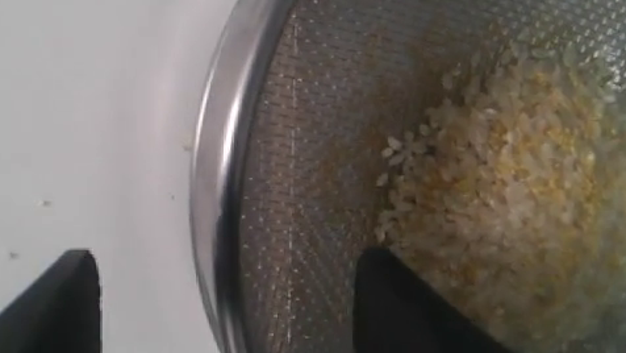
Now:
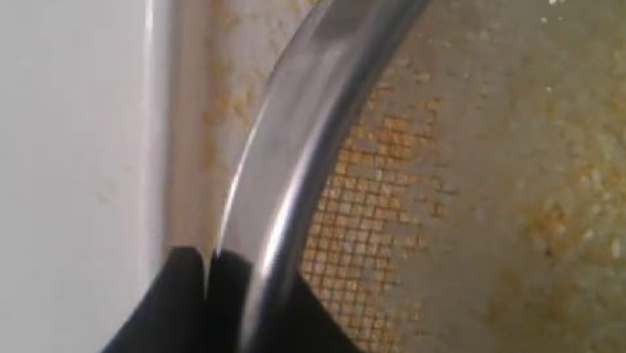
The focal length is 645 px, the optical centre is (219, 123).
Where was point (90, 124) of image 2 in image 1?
[178, 52]
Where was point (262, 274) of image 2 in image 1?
moved
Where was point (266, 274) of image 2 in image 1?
moved
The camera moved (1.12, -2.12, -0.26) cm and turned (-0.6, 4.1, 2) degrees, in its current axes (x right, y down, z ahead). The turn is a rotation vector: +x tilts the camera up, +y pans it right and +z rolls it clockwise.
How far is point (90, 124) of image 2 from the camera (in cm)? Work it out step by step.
In image 1: (178, 52)
Lens distortion: small
Without the rotation = (178, 52) rotated by (0.6, -4.1, -2) degrees = (129, 47)
Parallax in y = 47 - 124 = -77 px
Pixels from centre = 47 - 123 = -76 px
Depth = (focal length * move down - pixels from centre * move ahead) / parallax = (645 * (-2.12) - (-76) * (-0.26)) / (-77) = (-1367.4 - 19.76) / (-77) = -1387.16 / (-77) = 18.0 cm
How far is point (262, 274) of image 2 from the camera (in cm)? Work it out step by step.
In image 1: it moved, so can't triangulate
Estimated depth: about 8.3 cm
